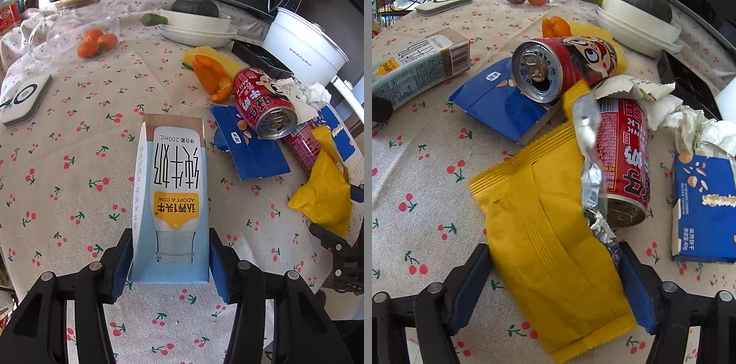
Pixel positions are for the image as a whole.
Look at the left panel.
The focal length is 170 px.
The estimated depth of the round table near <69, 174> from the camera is 12.9 centimetres.
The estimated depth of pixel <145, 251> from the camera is 8.8 centimetres.
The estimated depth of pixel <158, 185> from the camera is 10.2 centimetres.
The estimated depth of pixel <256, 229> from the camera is 14.3 centimetres.
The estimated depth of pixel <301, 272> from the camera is 13.4 centimetres.
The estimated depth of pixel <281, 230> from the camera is 14.8 centimetres.
